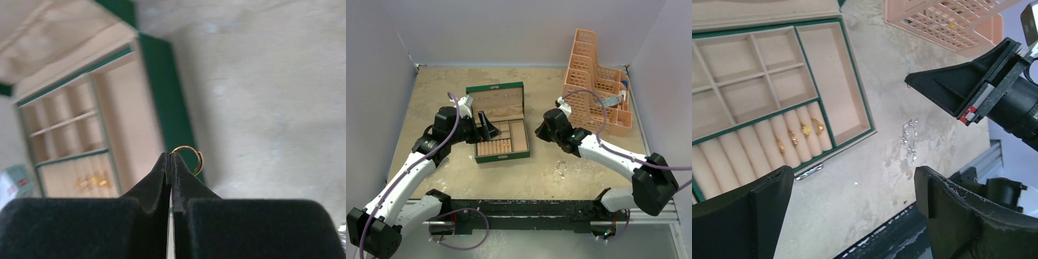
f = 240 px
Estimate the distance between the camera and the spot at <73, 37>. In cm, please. 22.7 centimeters
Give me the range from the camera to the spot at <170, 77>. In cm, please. 24.0 centimeters
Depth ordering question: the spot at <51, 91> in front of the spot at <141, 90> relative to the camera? no
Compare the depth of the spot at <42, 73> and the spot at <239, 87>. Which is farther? the spot at <42, 73>
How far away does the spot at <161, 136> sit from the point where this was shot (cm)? 20.8 centimeters
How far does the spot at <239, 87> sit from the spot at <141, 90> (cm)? 9.6 centimeters
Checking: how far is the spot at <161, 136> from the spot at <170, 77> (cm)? 6.7 centimeters
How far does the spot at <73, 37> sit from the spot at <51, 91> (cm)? 8.7 centimeters
